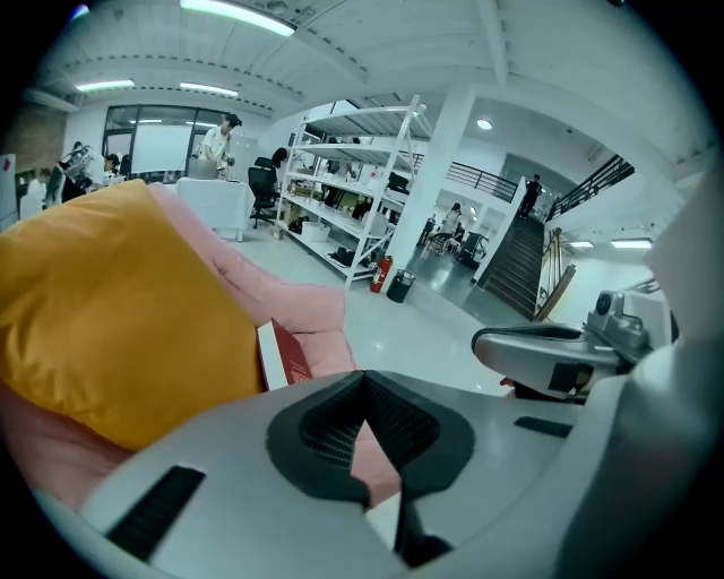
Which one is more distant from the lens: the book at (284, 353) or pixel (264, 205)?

Pixel (264, 205)

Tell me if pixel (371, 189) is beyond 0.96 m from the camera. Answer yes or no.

Yes

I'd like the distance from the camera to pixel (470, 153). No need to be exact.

5.2 m

